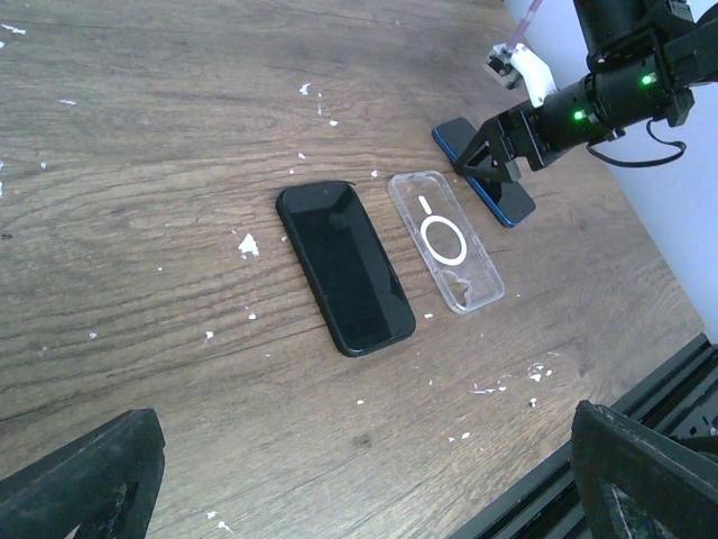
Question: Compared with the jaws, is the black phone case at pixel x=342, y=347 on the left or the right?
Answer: left

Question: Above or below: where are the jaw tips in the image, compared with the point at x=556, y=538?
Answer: above

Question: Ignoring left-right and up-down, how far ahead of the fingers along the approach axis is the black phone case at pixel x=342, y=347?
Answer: 209mm

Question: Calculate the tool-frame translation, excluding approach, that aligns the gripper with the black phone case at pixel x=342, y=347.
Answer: left 17mm / down 121mm

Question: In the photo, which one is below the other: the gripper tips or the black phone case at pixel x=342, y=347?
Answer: the gripper tips

